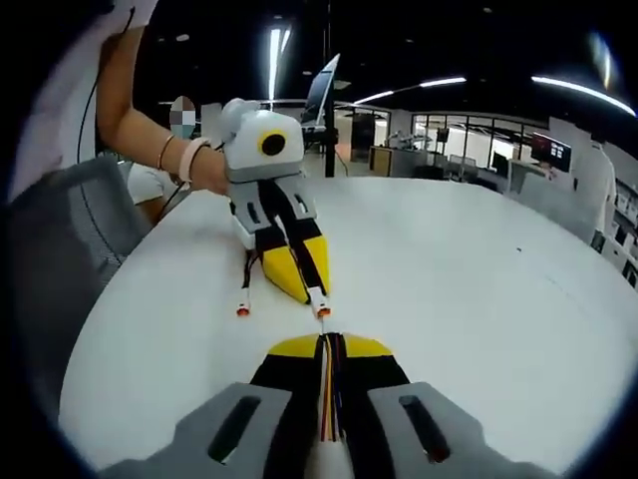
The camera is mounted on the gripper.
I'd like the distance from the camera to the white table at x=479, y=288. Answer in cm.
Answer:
approximately 17.2 cm
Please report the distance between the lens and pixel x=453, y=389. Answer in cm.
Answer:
approximately 8.9 cm
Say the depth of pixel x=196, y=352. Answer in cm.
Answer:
approximately 11.0 cm
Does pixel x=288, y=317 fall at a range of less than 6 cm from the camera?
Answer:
no
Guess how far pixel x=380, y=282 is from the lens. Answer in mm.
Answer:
approximately 188 mm
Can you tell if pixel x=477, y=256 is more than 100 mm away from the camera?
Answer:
yes
